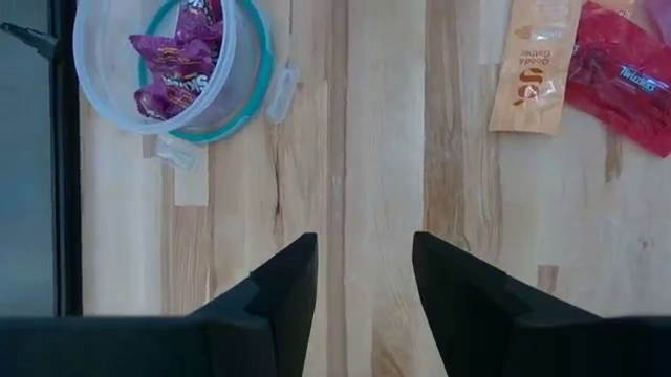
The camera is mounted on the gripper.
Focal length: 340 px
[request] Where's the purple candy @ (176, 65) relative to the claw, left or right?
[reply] Left
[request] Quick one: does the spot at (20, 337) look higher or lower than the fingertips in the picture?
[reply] Lower
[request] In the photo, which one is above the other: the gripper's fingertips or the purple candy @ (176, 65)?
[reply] The purple candy @ (176, 65)
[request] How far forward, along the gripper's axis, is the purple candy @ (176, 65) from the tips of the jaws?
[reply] About 231 millimetres
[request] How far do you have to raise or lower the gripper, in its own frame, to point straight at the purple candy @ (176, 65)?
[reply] Up 58 millimetres
